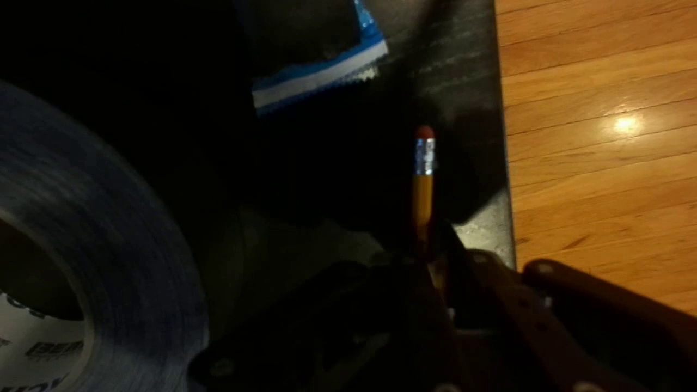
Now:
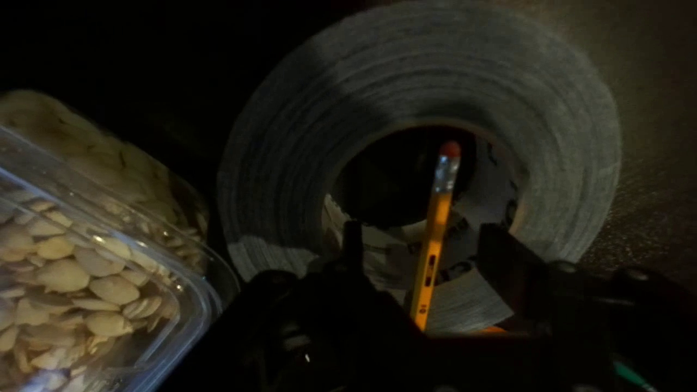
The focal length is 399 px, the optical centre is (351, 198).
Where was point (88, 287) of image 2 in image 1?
out of view
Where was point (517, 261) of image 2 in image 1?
on the gripper
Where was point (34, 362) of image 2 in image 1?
out of view
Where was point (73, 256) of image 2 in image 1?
out of view
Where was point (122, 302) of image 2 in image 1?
out of view
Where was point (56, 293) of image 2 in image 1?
out of view
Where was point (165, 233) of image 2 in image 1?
out of view
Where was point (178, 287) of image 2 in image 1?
out of view
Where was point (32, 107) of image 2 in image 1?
out of view
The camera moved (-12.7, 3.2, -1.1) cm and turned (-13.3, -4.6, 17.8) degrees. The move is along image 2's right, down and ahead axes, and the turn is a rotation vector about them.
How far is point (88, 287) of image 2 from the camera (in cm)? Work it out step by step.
In image 1: out of view, so can't triangulate
Depth ≈ 16.0 cm
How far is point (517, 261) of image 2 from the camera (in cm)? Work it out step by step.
In image 1: it moves with the camera, so can't triangulate
Depth ≈ 13.2 cm
